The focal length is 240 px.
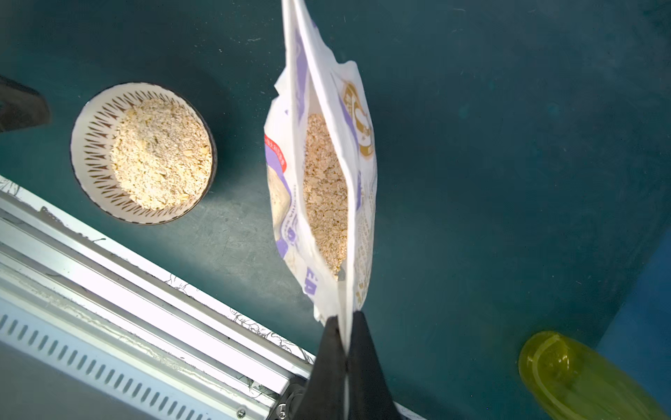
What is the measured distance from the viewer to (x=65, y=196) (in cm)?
25.1

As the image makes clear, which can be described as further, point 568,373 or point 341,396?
point 568,373

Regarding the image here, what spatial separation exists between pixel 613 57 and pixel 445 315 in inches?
14.89

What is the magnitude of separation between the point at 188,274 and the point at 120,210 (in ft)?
0.318

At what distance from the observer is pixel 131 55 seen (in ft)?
0.808

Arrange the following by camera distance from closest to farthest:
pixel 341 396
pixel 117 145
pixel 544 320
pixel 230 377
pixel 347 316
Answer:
pixel 341 396
pixel 347 316
pixel 117 145
pixel 230 377
pixel 544 320

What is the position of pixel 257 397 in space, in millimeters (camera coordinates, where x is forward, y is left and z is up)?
(291, 97, -227)

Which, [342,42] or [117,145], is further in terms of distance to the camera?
[342,42]

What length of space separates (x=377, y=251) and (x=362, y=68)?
0.661 feet

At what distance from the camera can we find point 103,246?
0.848 ft

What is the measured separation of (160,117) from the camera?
210mm

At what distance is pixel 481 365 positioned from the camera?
32.0cm

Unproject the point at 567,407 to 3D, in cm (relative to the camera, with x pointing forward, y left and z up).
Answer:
(26.5, -26.1, -21.7)

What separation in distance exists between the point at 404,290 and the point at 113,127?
34.7 cm

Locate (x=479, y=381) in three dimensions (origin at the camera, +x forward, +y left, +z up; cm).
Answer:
(32.1, -19.7, -23.1)

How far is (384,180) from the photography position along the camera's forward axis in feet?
0.933

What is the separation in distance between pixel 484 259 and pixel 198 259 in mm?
354

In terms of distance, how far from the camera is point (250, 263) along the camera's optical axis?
276 mm

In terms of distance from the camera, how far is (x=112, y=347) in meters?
0.265

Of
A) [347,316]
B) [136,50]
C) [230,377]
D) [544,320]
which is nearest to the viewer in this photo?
[347,316]

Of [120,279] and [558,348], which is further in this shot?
[558,348]

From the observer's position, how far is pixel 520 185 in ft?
0.993

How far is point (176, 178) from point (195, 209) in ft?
0.173
